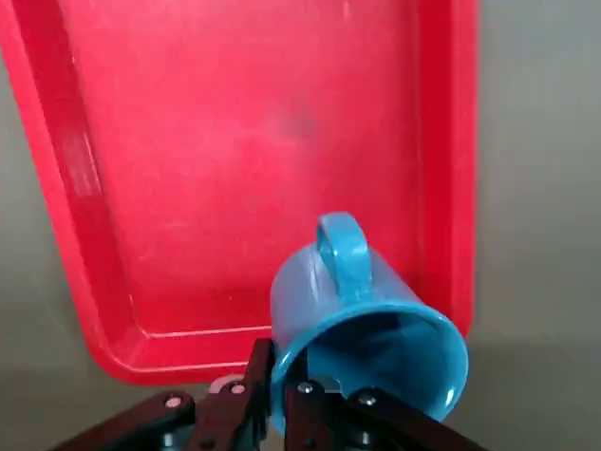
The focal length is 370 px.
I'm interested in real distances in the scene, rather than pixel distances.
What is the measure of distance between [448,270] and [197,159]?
0.586 feet

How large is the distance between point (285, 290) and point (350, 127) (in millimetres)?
129

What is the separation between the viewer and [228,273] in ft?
0.87

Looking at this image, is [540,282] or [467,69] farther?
[540,282]

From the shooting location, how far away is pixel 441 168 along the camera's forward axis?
0.23 meters

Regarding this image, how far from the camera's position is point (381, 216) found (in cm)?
25.1

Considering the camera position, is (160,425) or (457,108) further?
(457,108)

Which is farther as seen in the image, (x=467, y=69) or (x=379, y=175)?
(x=379, y=175)

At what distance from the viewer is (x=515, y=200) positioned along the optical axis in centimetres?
24.9

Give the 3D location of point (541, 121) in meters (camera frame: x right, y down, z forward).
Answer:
(0.156, -0.068, 0.235)

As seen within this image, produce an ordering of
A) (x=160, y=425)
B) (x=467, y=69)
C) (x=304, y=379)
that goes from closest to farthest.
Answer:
1. (x=160, y=425)
2. (x=304, y=379)
3. (x=467, y=69)

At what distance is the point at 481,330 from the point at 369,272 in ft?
0.65

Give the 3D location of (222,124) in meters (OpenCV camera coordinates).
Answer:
(-0.051, -0.065, 0.239)

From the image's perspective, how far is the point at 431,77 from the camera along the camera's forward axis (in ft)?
0.72

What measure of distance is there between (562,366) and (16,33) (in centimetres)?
42.6

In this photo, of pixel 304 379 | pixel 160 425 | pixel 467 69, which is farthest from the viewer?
pixel 467 69

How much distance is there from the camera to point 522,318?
0.27 meters

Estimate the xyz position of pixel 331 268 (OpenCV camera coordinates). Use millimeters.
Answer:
(11, 15, 133)

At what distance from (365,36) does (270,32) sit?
58mm

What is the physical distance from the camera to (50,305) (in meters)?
0.28

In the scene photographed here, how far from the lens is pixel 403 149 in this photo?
0.24m

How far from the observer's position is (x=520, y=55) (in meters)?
0.23

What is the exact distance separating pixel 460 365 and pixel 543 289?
0.18 metres
